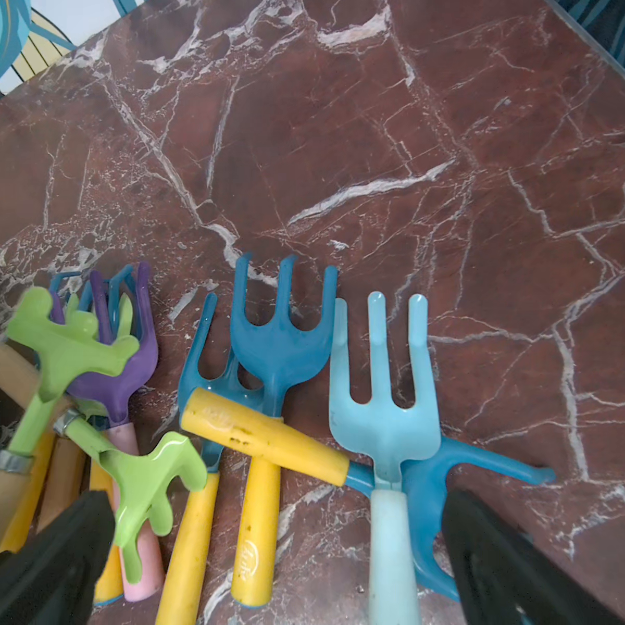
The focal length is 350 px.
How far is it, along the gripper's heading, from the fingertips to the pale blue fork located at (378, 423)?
3.6 inches
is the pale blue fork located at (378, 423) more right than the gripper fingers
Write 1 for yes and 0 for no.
1
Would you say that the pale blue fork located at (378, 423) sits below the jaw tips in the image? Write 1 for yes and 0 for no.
0
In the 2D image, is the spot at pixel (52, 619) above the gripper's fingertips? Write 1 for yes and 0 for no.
0
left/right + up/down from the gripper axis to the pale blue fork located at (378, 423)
right: 2.3 inches, down: 2.3 inches
